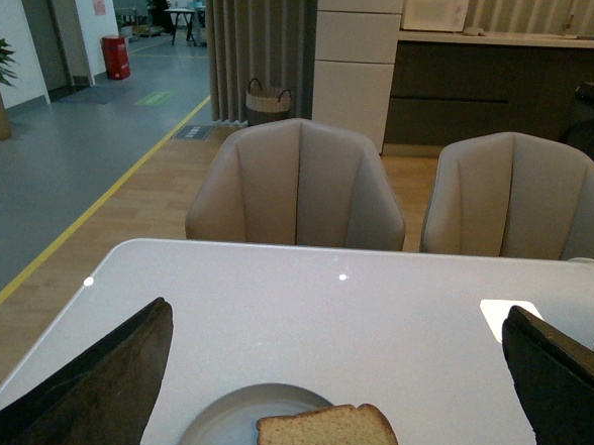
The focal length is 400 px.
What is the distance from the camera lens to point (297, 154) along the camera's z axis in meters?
0.932

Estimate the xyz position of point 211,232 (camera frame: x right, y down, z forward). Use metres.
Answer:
(-0.185, 0.022, 0.875)

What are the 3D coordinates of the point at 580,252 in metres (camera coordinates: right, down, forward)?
(0.636, 0.068, 0.892)

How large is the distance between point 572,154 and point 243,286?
800mm

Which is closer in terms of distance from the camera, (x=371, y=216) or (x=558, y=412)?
(x=558, y=412)

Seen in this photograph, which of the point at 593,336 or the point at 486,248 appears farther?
the point at 486,248

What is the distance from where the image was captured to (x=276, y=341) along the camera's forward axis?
570 millimetres

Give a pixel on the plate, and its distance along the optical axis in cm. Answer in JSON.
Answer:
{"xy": [213, 427], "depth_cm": 42.8}

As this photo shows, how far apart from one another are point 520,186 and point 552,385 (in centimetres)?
97.0

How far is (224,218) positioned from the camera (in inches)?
35.41

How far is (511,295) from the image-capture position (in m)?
0.680

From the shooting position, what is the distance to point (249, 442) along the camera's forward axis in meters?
0.419

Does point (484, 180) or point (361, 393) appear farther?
point (484, 180)

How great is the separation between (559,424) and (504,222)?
970 mm

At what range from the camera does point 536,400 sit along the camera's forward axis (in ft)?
0.280

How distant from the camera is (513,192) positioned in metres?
0.930

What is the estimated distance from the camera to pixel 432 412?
1.544 feet

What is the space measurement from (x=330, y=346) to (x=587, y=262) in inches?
22.01
